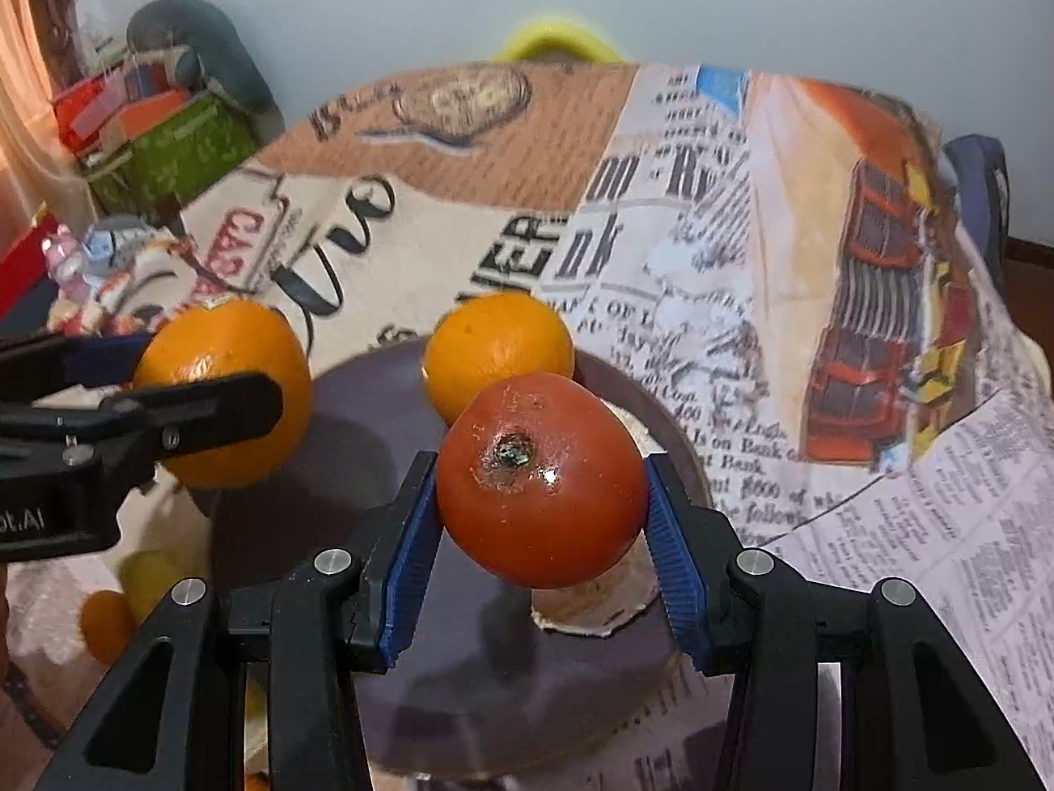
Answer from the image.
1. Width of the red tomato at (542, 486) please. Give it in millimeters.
Maybe 47 mm.
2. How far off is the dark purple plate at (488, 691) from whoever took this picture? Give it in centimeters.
Approximately 13.3 cm.
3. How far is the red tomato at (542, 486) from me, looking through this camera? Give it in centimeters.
It's roughly 9.3 cm from the lens.
